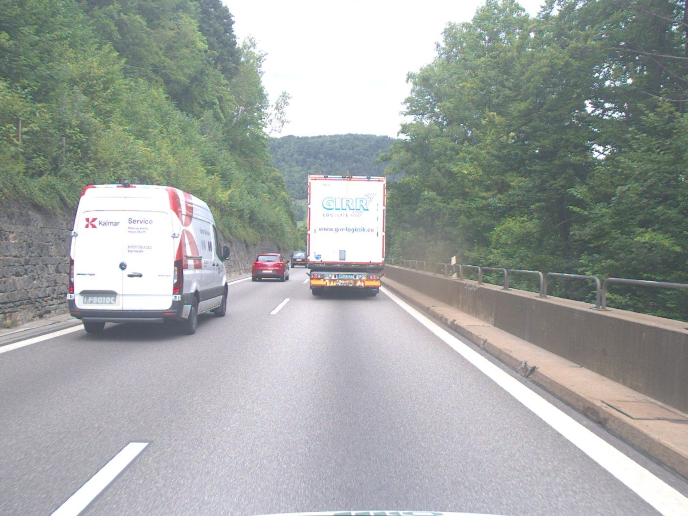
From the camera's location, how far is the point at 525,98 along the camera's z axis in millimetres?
25583

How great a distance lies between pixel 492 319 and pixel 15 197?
398 inches

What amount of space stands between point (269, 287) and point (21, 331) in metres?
17.7

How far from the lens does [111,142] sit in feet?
75.1

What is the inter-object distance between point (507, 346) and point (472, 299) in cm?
595

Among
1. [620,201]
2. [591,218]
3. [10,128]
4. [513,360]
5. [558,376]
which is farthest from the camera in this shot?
[591,218]

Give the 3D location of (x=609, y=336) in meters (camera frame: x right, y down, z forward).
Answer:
(3.11, 0.88, 8.11)

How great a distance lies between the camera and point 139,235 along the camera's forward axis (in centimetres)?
1088

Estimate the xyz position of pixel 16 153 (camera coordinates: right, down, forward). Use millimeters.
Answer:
(-6874, -2086, 14632)

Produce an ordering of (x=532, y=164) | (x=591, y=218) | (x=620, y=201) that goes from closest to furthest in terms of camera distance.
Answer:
(x=620, y=201) < (x=591, y=218) < (x=532, y=164)

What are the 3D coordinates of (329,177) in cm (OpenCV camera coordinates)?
(-46, -243, 2199)

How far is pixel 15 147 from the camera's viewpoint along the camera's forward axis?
15132 millimetres

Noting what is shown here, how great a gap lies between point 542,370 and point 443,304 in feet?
35.4

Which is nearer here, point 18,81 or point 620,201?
point 18,81

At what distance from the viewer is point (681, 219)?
17.1m

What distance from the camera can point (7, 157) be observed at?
14608 mm

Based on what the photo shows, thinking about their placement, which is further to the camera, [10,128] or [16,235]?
[10,128]

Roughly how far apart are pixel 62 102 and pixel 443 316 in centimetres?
1305

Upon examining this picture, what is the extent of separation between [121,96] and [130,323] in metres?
20.7

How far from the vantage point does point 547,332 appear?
34.8 feet

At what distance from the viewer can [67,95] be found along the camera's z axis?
72.6 ft

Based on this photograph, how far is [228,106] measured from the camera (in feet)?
234
